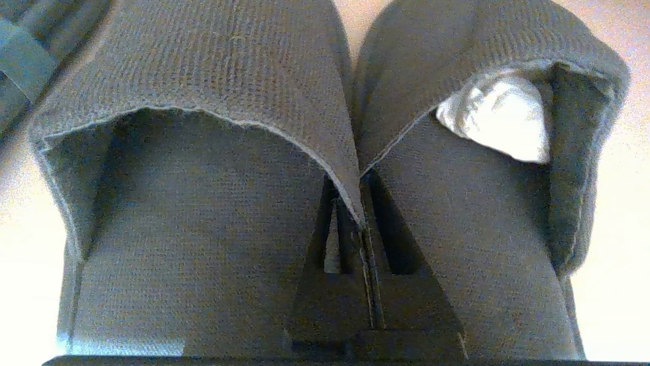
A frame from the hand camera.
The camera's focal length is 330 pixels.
Between point 3,299 and point 619,40, the one lying at greater depth is point 619,40.
The estimated distance from point 3,299 to point 619,40 is 16.3 inches.
